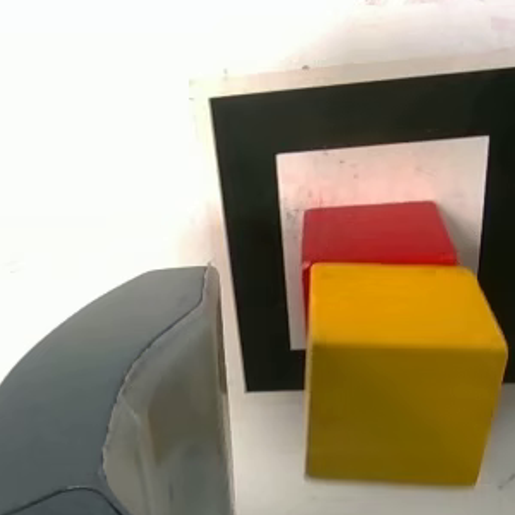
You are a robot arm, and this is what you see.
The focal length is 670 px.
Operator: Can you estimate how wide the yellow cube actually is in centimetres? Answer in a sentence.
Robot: It measures about 4 cm.
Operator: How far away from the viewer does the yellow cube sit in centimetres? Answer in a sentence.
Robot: The depth is 14 cm.
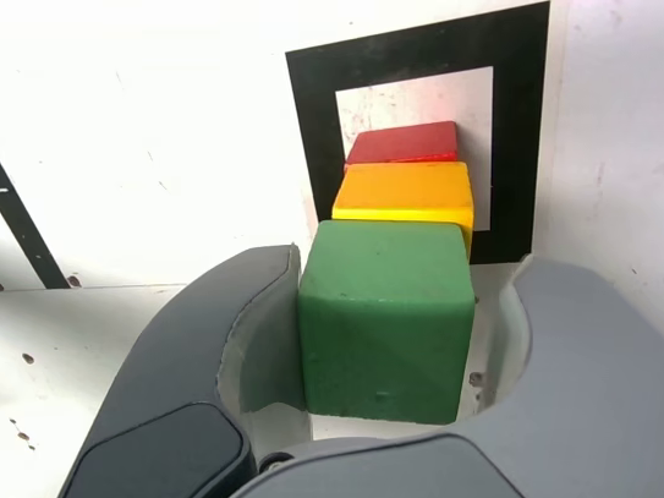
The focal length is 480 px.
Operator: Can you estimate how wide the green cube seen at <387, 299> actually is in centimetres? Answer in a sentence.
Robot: It measures about 4 cm.
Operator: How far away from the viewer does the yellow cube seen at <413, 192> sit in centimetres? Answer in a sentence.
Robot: The depth is 15 cm.
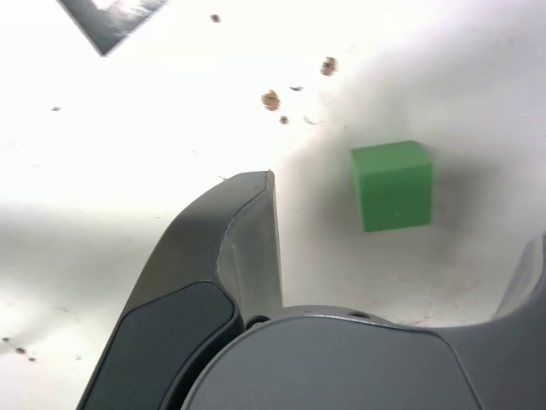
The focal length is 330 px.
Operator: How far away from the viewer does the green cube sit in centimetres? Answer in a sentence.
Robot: The depth is 18 cm.
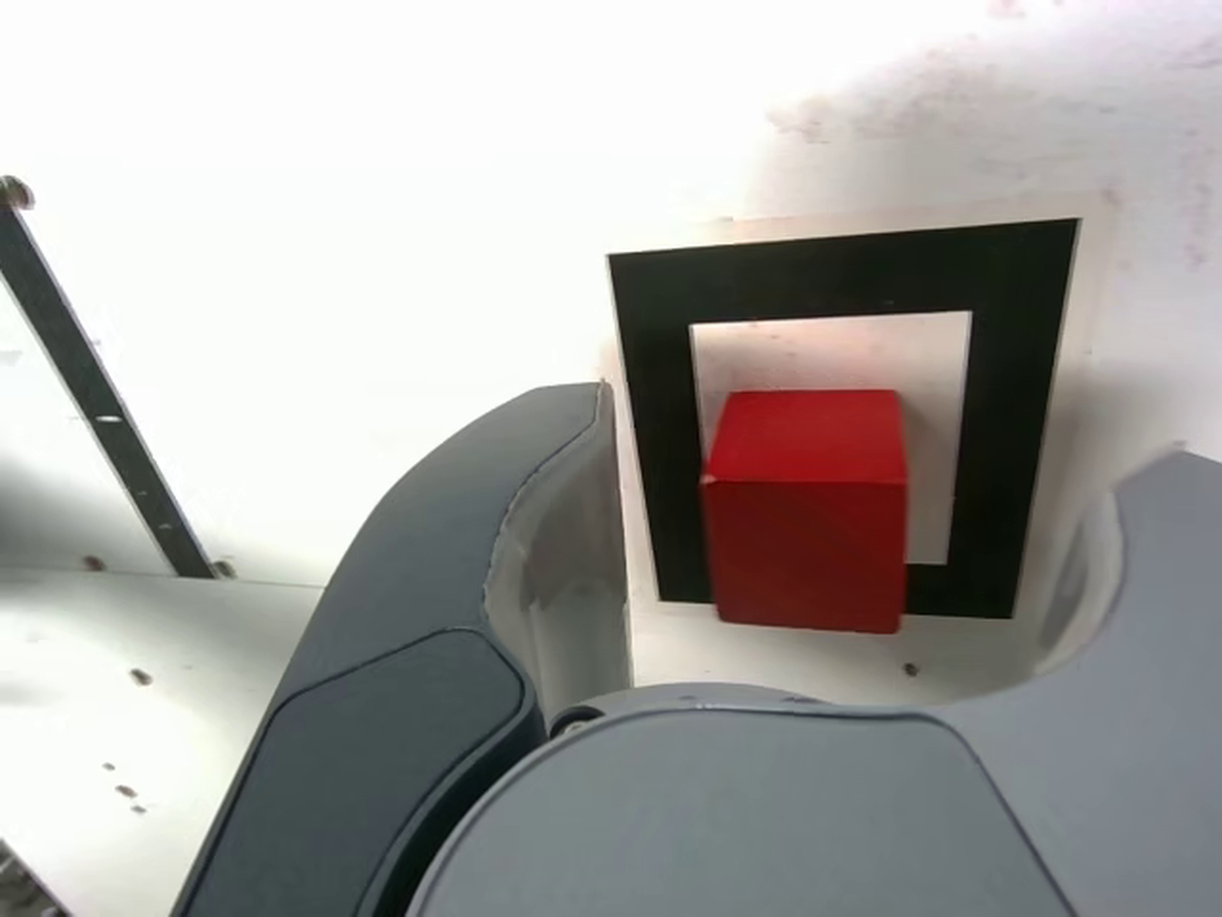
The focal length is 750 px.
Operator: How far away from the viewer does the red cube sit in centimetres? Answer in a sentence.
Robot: The depth is 15 cm.
